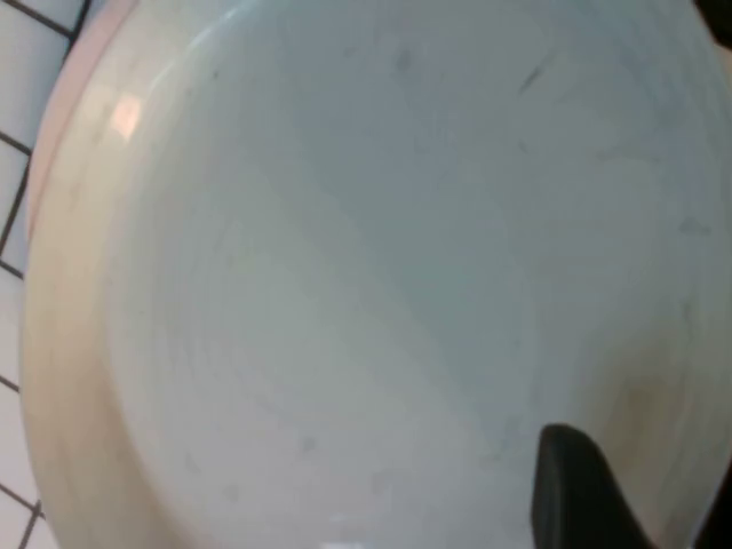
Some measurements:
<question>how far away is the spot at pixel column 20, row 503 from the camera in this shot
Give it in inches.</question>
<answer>11</answer>
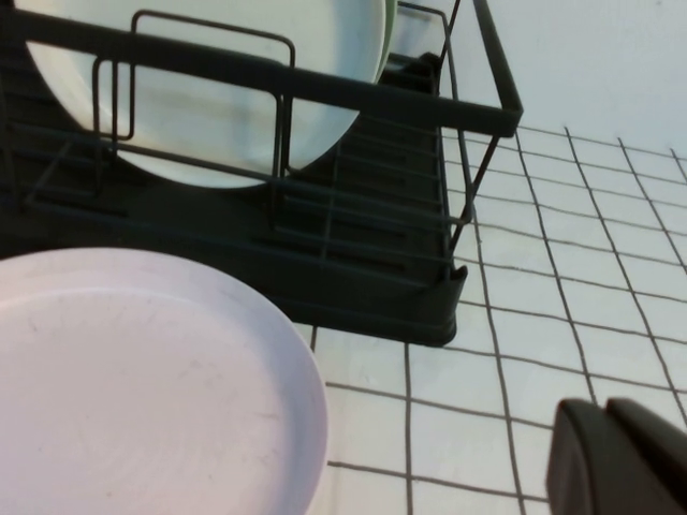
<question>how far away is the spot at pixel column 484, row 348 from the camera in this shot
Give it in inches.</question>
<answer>15</answer>
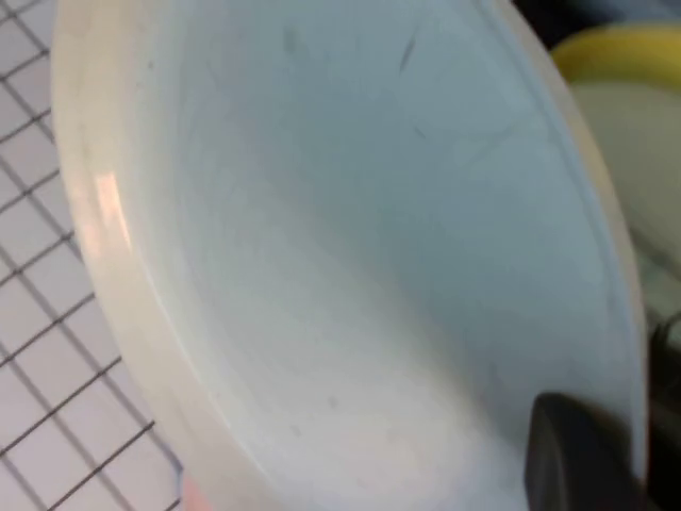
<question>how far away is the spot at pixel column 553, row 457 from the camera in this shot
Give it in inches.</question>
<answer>4</answer>
